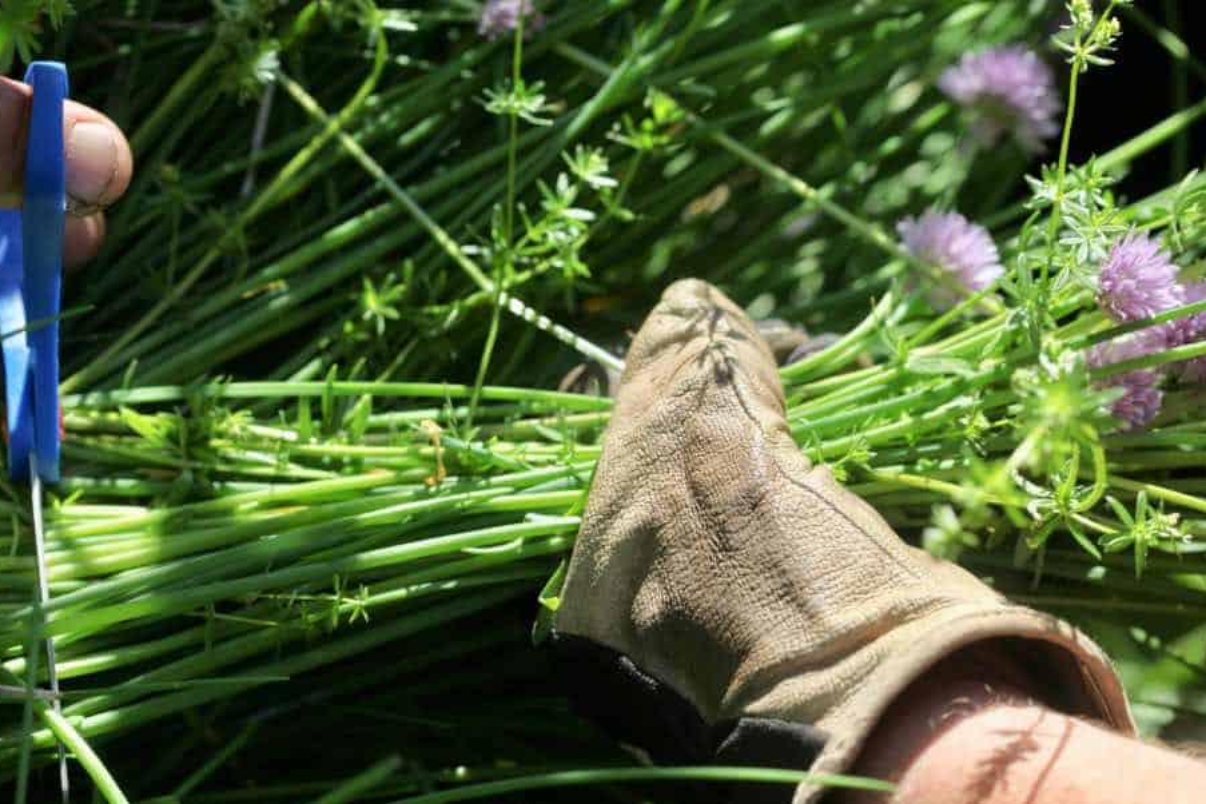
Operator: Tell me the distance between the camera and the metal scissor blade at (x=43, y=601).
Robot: Approximately 44 cm.
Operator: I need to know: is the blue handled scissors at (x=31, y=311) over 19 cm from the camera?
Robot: Yes.
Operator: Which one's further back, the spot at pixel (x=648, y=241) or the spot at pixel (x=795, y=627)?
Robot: The spot at pixel (x=648, y=241).
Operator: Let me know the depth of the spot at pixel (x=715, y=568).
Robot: Approximately 45 cm.
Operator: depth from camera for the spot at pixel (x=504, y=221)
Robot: Approximately 53 cm.
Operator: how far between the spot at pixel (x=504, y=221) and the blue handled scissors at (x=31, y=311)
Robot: Approximately 13 cm.
